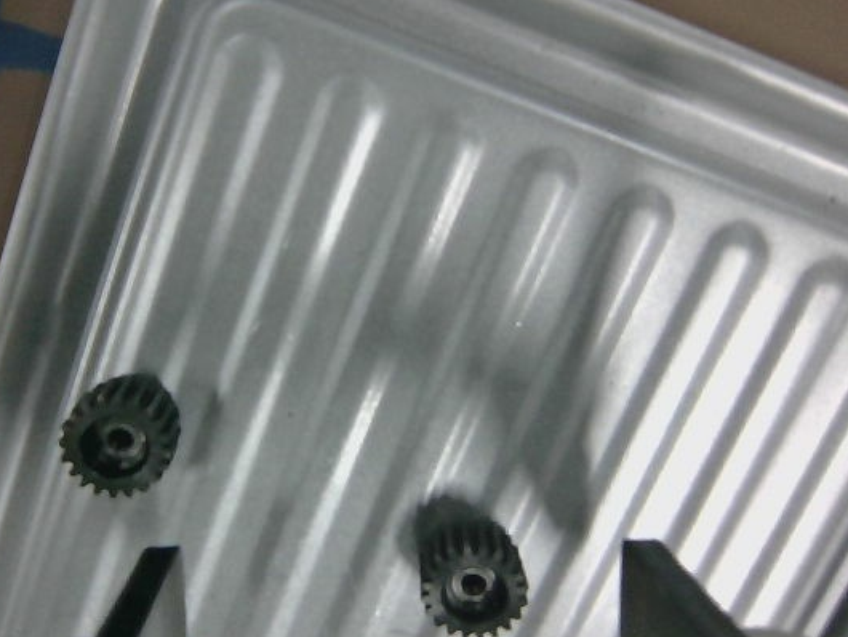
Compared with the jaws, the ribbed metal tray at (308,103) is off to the left.
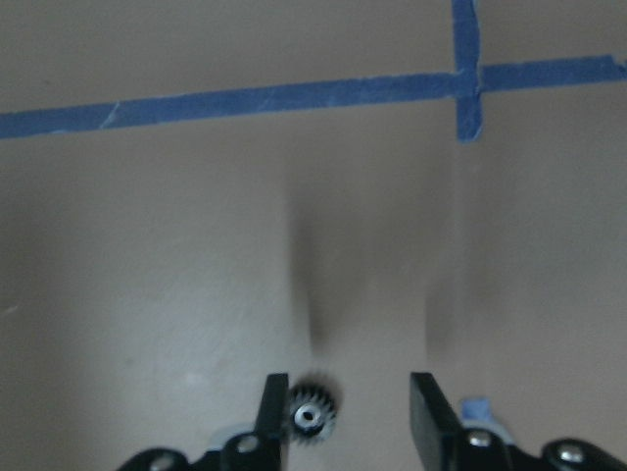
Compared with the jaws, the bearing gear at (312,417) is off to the left.
